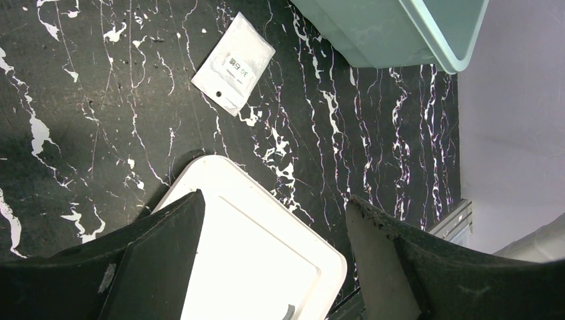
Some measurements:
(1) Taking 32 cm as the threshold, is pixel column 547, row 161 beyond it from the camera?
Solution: Yes
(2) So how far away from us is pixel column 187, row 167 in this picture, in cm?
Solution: 27.7
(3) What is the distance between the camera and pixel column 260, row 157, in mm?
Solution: 340
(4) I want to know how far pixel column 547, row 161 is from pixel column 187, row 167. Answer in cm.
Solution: 68.8
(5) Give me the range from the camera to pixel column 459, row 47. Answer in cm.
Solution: 31.6
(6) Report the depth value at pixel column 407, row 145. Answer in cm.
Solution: 52.5
